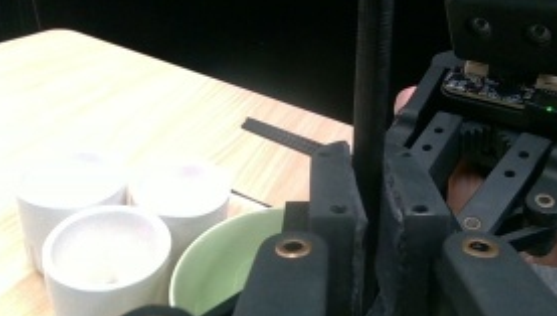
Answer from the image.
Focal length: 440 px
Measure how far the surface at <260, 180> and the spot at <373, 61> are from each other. 35.0cm
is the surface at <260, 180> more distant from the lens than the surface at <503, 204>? yes
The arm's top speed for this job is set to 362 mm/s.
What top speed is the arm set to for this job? The arm's top speed is set to 362 mm/s.
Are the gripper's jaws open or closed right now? The jaws look nearly closed, with only a narrow gap between them.
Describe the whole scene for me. A dark mechanical gripper reaches over a light wood-look table from the right side of the view. Three white, cup-like containers stand at the lower left, next to a round light green bowl partly hidden by the gripper. A flat dark strip lies farther back on the table, and the background is mostly black.
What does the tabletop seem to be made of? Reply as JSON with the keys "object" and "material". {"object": "tabletop", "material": "wood or a wood-look surface"}
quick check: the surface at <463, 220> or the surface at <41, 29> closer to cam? the surface at <463, 220>
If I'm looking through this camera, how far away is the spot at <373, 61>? 8.6cm
